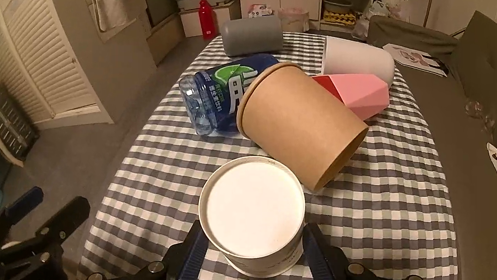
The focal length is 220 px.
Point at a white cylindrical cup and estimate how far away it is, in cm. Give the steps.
Pixel: (251, 205)
Edge pixels: (198, 213), (303, 219)
Size in the image = √((303 - 198)² + (219 - 213)²) = 105 px
True size ≈ 5.1 cm
Distance from the camera = focal length × true size / size in the image = 220 × 5.1 / 105 = 10.7 cm
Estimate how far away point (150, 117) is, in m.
0.273
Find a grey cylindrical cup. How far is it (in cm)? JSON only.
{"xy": [255, 35], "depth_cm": 31.1}
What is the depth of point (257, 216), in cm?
10.1
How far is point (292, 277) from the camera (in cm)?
15.2
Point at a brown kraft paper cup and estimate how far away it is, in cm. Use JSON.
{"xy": [286, 112], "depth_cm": 15.6}
